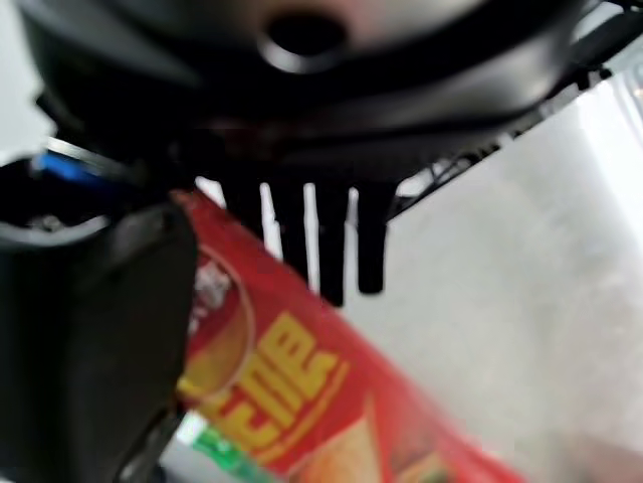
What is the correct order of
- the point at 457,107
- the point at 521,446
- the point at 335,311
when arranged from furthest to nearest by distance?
the point at 521,446 > the point at 335,311 > the point at 457,107

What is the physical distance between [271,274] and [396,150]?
62 mm

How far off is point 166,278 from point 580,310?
281 mm

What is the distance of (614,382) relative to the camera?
7.77 inches

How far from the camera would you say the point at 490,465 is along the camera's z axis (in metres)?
0.12

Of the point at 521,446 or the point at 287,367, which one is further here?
the point at 521,446

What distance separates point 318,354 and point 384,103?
0.06m

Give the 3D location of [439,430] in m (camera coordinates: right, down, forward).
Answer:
(0.041, 0.061, 0.104)

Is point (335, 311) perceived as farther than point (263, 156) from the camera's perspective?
Yes

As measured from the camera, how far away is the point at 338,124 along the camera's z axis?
0.06 m

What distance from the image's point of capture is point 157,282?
62mm

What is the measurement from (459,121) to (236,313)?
7.1 cm

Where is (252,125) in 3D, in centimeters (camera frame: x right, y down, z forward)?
(-1.4, -2.6, 6.3)

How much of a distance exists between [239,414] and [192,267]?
3.9cm

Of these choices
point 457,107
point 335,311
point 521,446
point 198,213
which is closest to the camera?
point 457,107

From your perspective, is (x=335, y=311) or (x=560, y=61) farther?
(x=335, y=311)

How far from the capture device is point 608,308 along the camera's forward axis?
217mm

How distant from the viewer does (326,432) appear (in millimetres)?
80

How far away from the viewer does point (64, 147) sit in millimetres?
58

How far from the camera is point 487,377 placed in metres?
0.24

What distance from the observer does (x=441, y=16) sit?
0.180 ft

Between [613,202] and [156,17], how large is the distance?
1.080 feet

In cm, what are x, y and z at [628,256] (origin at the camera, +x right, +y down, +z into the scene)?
(22.9, 0.3, 22.4)
